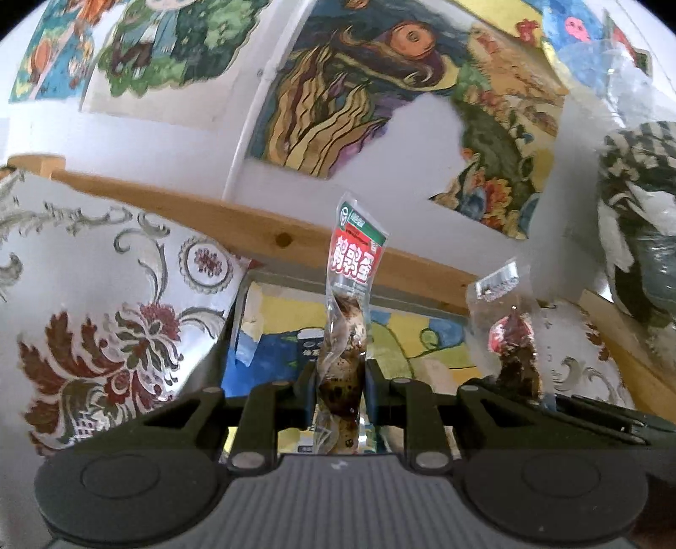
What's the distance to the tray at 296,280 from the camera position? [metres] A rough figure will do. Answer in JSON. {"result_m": 0.40}
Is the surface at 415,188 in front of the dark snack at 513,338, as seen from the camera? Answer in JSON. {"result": false}
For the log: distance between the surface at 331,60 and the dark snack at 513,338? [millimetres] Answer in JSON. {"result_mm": 436}
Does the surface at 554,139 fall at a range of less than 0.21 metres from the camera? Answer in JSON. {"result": false}
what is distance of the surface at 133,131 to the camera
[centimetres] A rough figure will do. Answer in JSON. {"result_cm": 35}
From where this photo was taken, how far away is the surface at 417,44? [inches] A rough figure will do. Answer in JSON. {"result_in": 15}
